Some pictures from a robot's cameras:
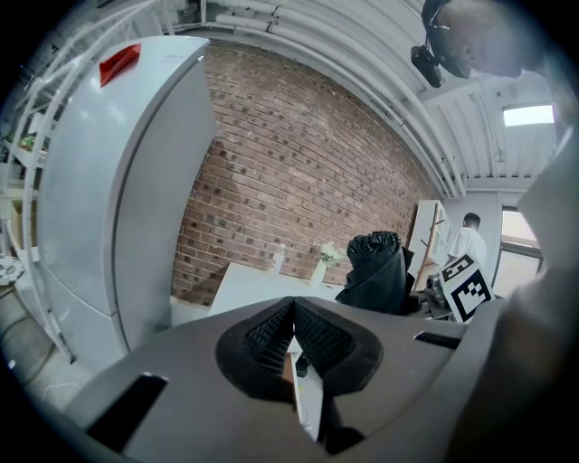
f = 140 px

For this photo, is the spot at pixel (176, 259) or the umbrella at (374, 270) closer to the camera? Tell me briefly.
The umbrella at (374, 270) is closer.
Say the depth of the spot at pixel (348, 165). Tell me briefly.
Approximately 98.3 cm.
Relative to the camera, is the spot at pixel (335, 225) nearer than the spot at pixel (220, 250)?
no
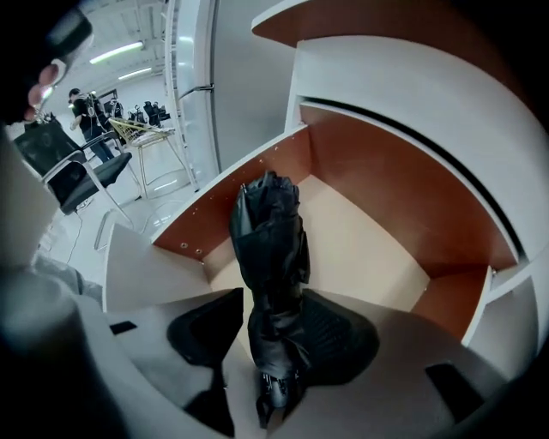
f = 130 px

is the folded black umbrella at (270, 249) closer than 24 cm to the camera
yes
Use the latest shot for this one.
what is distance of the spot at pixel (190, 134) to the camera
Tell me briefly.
It's 47.2 cm away.
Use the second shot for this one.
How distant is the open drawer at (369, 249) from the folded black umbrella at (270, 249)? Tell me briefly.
That's roughly 14.0 cm.
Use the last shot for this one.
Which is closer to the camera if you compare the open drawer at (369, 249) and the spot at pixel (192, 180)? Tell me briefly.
The nearer one is the open drawer at (369, 249).
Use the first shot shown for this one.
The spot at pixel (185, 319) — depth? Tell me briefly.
The camera is 70.1 cm from the spot at pixel (185, 319).
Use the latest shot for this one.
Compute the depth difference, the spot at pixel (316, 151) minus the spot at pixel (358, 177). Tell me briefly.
3.0 cm.
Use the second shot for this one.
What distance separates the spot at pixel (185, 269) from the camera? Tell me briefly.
Its depth is about 16.3 cm.
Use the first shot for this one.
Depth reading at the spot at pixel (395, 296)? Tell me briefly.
It's roughly 15.6 cm from the lens.
